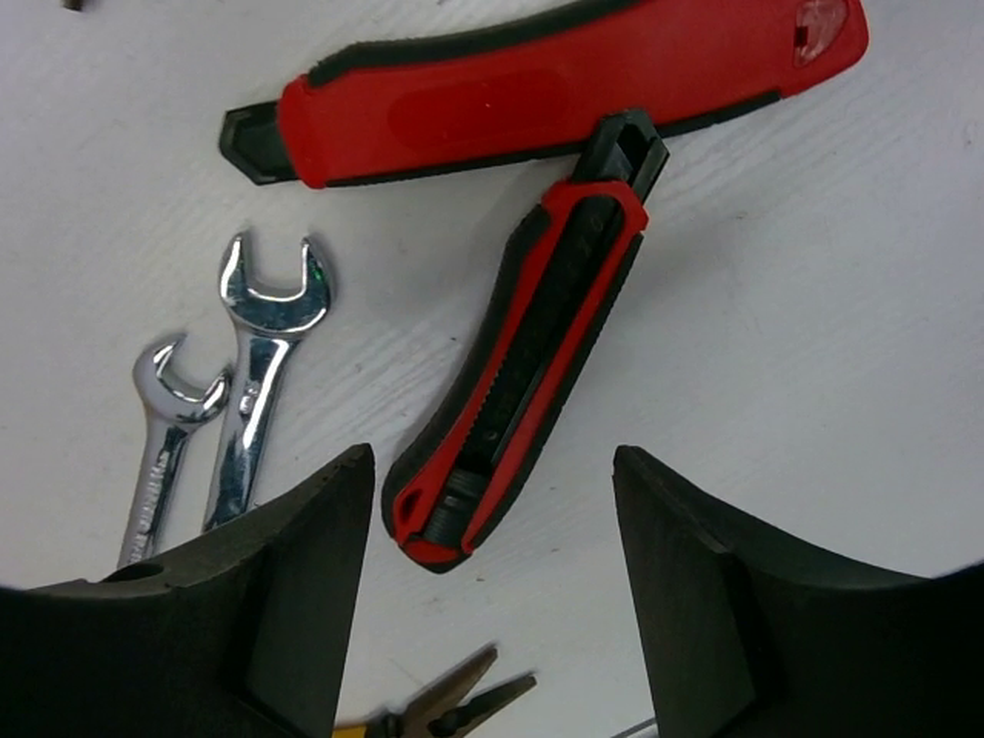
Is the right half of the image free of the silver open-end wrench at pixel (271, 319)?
yes

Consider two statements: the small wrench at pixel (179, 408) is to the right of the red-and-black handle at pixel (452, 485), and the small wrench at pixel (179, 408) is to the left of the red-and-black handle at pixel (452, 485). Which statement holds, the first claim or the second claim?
the second claim

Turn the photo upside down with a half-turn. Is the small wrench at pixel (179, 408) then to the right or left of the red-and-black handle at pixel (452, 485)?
right

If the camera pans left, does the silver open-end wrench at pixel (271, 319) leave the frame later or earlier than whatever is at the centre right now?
later

